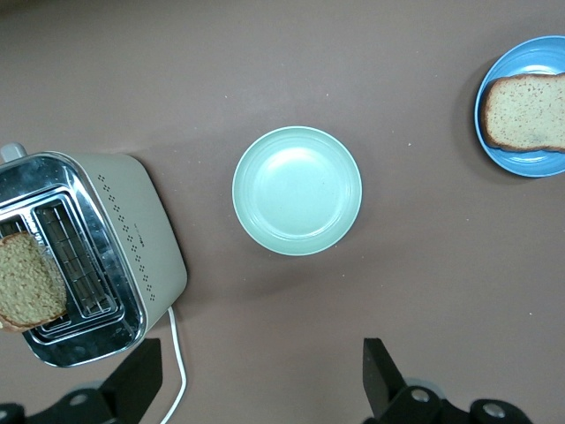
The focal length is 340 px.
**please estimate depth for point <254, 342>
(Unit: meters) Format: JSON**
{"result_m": 0.593}

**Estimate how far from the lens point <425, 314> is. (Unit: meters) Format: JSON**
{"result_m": 0.575}

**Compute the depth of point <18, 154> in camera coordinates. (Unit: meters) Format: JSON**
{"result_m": 0.415}

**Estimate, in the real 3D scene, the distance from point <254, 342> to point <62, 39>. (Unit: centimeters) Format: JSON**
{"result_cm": 57.5}

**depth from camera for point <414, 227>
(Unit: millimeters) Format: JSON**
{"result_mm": 552}

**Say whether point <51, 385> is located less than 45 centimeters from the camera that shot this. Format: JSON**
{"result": false}

